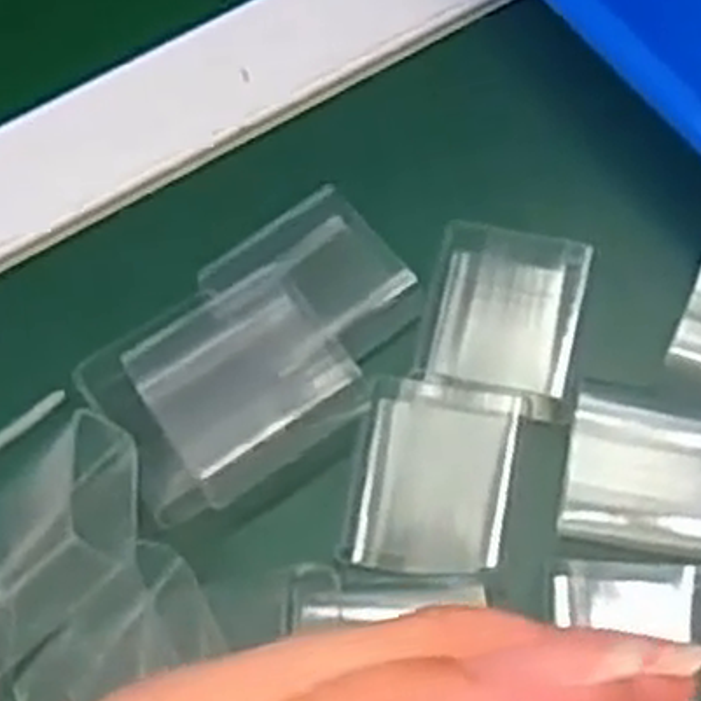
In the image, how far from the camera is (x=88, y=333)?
38.4 centimetres

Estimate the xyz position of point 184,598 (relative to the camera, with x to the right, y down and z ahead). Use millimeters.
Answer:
(-37, 56, 304)

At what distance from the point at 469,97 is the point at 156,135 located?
9.2cm

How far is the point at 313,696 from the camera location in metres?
0.106

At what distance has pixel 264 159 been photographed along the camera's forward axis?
381 millimetres

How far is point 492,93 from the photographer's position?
1.251 ft

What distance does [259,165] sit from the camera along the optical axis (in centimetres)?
38.1

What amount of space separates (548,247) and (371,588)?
0.099m

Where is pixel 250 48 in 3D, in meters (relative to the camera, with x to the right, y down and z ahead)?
(-0.030, -0.089, 0.387)

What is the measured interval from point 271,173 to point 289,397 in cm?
8.3

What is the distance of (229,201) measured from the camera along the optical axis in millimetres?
381

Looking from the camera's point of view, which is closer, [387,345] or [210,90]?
[387,345]

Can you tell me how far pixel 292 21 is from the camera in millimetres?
390

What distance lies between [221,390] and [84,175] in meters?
0.094

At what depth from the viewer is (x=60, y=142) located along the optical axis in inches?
14.95

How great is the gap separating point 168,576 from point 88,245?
117 mm

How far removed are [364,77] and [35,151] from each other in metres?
0.097

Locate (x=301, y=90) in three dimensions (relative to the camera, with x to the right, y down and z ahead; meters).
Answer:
(-0.014, -0.076, 0.384)

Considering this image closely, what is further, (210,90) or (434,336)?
(210,90)

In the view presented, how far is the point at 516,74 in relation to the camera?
381 millimetres
